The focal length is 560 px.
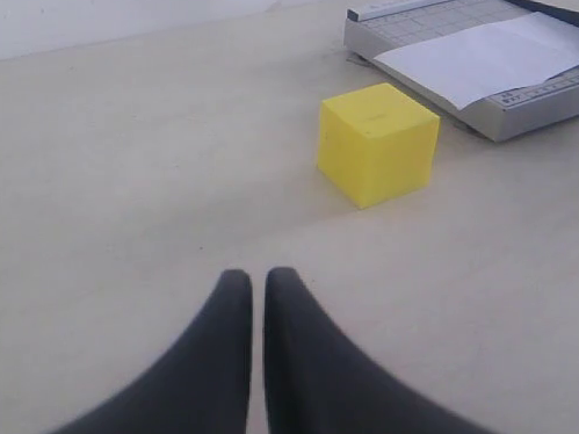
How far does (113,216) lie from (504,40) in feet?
1.31

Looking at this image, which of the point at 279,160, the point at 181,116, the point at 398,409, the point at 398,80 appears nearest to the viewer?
the point at 398,409

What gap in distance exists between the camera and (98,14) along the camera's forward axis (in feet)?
1.97

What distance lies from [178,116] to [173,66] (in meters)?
0.10

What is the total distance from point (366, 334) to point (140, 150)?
244 mm

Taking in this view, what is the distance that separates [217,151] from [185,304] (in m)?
0.16

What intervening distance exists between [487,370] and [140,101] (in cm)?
37.0

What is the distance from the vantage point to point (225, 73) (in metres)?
0.56

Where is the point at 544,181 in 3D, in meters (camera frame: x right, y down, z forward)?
(0.192, -0.028, 0.439)

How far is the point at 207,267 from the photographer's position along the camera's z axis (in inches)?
14.11

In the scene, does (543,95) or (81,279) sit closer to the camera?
(81,279)

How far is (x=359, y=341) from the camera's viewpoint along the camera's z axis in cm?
32.0

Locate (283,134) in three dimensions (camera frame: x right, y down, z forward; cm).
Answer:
(-0.5, -7.2, 48.0)

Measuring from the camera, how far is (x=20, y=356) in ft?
1.00

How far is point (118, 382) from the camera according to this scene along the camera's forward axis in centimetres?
29.6

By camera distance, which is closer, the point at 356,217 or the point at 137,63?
the point at 356,217

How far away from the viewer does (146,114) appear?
499mm

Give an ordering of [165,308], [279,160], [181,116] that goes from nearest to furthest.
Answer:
1. [165,308]
2. [279,160]
3. [181,116]

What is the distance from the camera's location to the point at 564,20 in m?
0.58

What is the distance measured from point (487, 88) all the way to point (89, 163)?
1.085ft

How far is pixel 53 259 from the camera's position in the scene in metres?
0.36

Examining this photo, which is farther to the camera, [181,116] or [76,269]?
[181,116]

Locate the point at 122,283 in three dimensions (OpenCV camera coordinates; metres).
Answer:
(-0.104, 0.041, 0.345)
